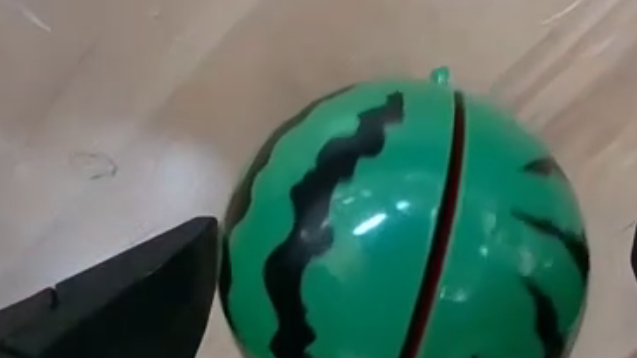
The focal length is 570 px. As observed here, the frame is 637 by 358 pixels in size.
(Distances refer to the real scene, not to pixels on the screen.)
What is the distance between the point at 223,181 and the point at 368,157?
0.165 feet

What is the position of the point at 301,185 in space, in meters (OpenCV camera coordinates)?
(-0.002, 0.001, 0.089)

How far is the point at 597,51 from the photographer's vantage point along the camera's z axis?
11.3cm

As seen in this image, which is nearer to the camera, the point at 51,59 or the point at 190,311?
the point at 190,311

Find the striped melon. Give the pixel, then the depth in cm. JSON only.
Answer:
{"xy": [406, 265], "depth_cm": 8.4}

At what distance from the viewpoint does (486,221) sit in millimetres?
83

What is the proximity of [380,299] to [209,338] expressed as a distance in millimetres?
75

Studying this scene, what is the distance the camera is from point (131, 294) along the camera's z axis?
3.12 inches

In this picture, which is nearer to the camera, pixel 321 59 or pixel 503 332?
pixel 503 332

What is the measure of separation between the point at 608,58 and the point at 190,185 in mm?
96

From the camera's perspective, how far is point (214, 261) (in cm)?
10.8

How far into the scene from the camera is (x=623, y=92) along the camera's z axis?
0.117 metres

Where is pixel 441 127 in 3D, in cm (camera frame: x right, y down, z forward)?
(2.0, -0.8, 8.9)

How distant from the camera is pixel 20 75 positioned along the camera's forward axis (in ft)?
0.391

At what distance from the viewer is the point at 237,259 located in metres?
0.095

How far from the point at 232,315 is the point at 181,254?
0.046ft

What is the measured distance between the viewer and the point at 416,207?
0.084 meters

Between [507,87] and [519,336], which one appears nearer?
[519,336]
